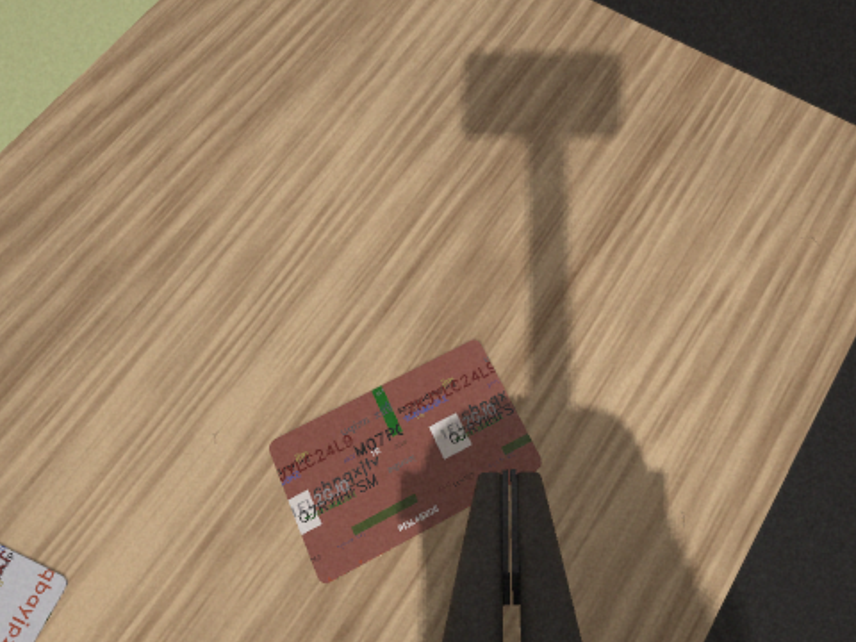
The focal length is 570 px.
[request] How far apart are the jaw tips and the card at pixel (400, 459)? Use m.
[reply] 0.06 metres
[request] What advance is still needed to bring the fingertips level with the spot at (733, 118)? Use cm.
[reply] 13 centimetres
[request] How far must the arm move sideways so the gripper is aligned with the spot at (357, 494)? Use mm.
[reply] left by 53 millimetres
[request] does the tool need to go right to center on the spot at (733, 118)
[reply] yes
